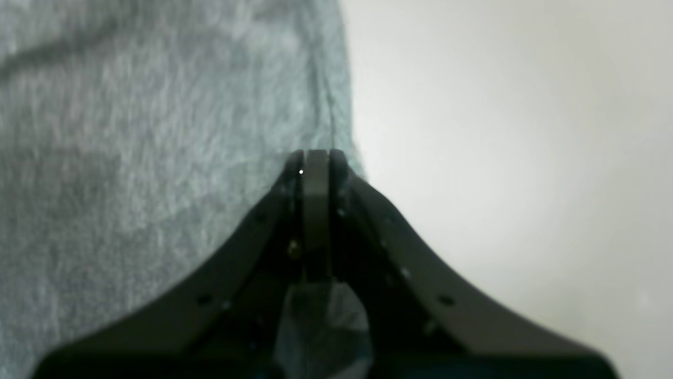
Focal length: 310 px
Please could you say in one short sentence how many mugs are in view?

There are no mugs in view.

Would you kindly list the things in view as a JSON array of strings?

["grey cloth", "black gripper", "white surface"]

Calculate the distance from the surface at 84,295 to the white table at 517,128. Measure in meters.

0.173

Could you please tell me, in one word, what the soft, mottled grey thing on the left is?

Cloth

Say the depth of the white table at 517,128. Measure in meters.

0.122

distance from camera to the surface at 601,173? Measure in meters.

0.127

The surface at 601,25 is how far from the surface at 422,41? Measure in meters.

0.079

